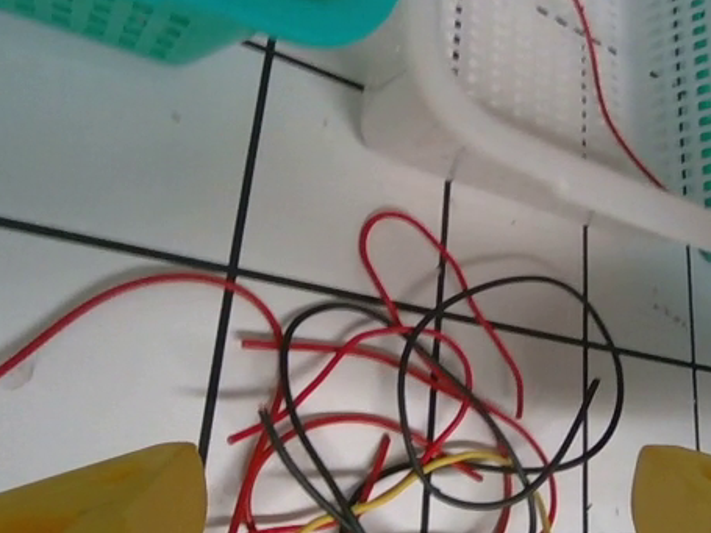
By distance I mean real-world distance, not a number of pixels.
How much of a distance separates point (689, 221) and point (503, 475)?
0.146 meters

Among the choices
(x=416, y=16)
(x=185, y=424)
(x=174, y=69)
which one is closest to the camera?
(x=416, y=16)

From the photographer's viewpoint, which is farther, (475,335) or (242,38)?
(475,335)

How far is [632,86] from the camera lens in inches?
15.15

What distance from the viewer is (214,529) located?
229 mm

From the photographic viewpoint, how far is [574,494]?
311mm

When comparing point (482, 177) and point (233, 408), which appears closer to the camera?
point (233, 408)

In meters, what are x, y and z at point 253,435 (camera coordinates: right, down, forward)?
(-0.038, 0.064, 0.241)

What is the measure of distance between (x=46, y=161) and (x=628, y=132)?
323mm

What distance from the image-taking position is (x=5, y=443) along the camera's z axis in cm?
20.5

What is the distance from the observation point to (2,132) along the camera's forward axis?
0.720ft

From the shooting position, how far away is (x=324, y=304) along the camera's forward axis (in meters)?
0.263

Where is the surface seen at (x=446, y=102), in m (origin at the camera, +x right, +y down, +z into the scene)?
(0.027, -0.048, 0.178)

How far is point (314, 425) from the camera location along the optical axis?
25.1cm

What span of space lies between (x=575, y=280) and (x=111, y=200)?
24.0cm

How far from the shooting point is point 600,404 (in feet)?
1.089

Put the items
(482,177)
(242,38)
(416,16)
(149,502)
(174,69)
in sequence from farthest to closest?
(482,177) > (174,69) > (242,38) > (416,16) > (149,502)

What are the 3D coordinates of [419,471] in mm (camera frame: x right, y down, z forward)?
(27, 86, 261)

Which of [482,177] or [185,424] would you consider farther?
[482,177]

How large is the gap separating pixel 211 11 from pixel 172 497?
0.113 metres

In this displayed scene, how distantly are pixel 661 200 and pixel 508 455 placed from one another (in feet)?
0.467

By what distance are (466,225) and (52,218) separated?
18.3 centimetres

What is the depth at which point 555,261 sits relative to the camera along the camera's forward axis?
13.17 inches
